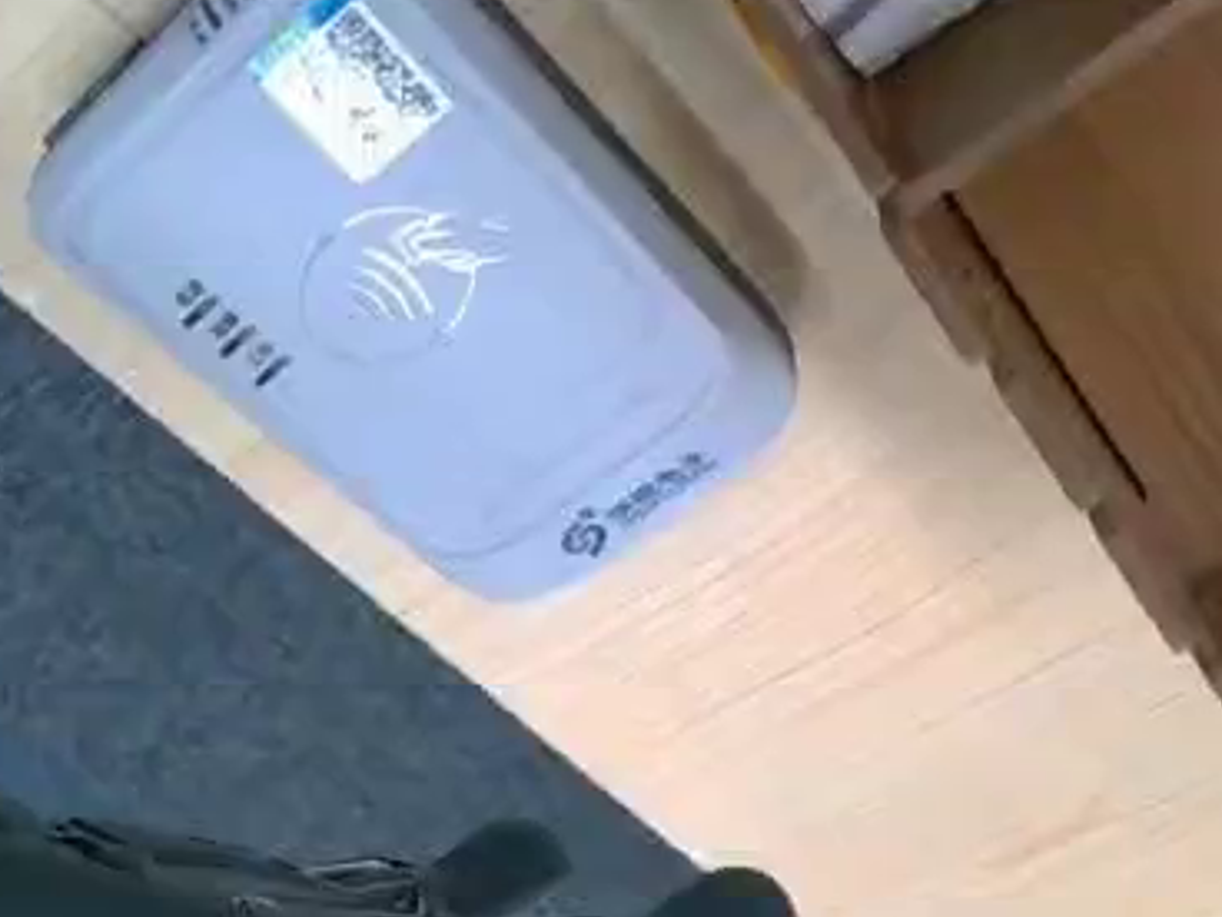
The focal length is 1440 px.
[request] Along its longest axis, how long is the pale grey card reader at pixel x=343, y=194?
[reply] Around 12.6 centimeters, longest side.
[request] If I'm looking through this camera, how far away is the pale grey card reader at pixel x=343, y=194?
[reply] About 24.6 centimeters from the camera.
